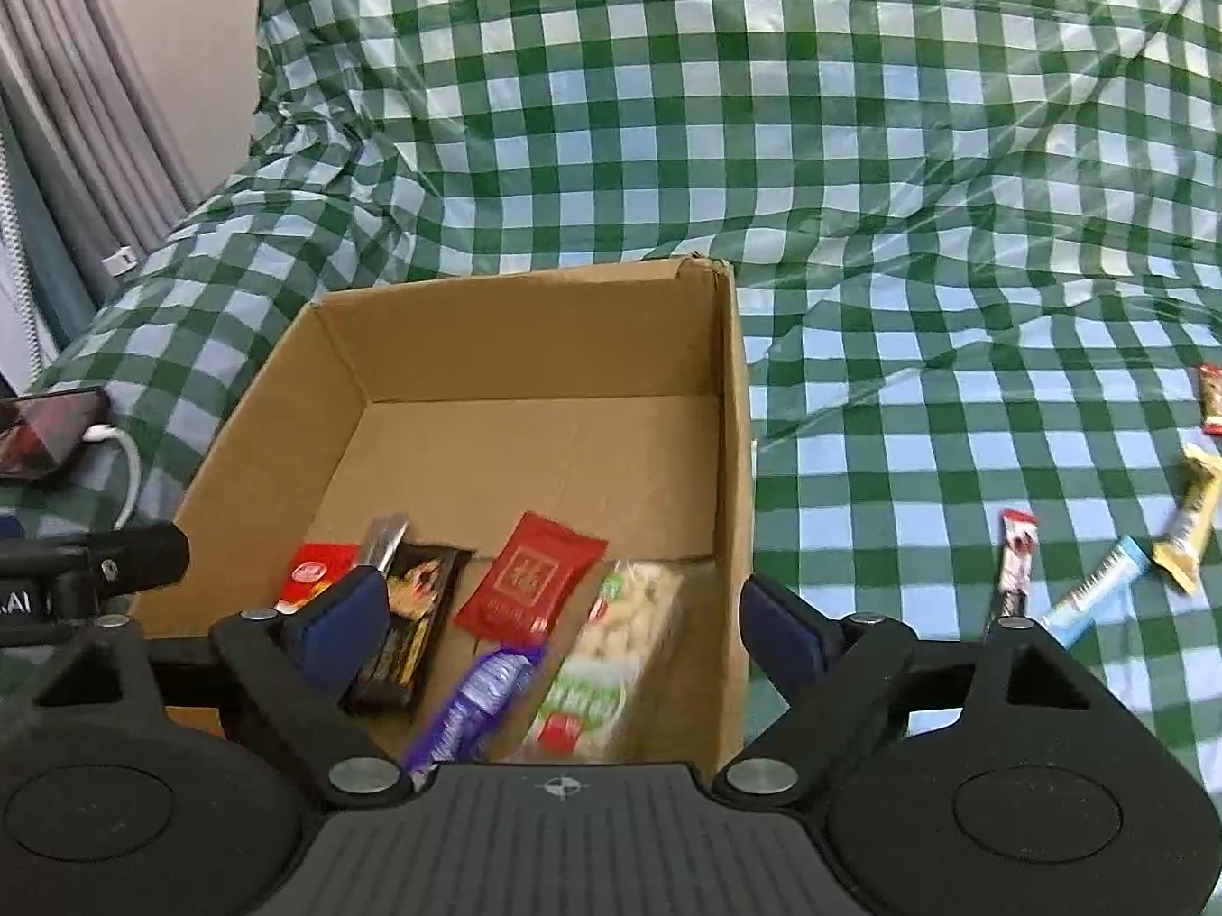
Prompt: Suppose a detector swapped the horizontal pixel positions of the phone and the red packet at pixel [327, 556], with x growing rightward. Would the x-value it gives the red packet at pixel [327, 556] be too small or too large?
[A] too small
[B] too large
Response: [A]

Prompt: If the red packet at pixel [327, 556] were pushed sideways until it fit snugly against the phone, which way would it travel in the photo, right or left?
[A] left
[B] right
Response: [A]

